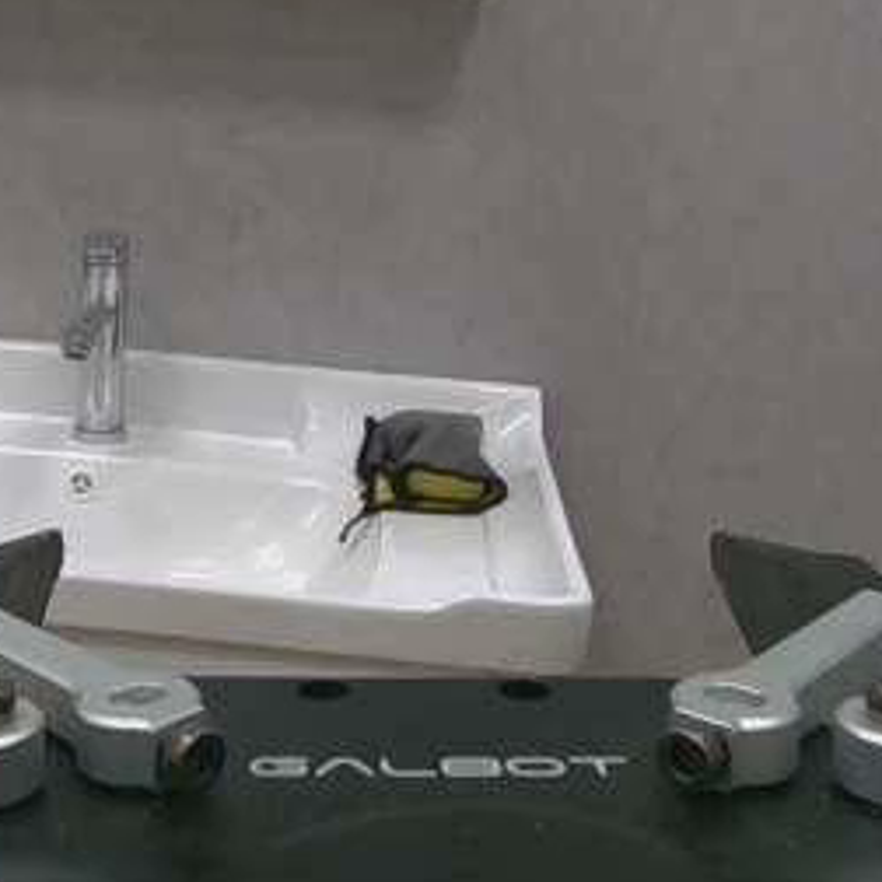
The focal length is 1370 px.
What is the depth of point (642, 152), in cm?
126.6
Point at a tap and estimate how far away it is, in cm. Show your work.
Location: (96, 341)
Edge pixels: (91, 442), (96, 236)
Apparent size = √((96 - 91)² + (442 - 236)²) = 206 px
Real size ≈ 19.4 cm
Depth = focal length · real size / apparent size = 1370 · 19.4 / 206 = 129.0 cm
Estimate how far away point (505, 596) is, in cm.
85.5
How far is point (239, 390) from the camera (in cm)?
129.7
